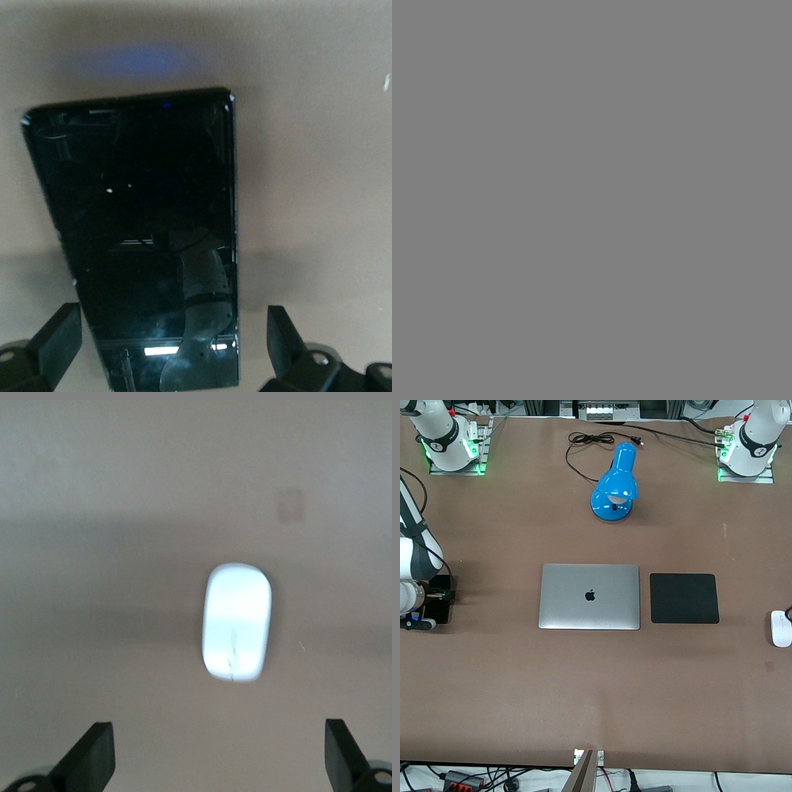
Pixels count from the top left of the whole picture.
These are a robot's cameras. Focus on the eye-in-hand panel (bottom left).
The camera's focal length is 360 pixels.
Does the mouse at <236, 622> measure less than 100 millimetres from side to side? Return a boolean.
True
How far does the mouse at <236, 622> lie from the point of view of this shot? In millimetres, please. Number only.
344
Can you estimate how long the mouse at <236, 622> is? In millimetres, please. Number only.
118
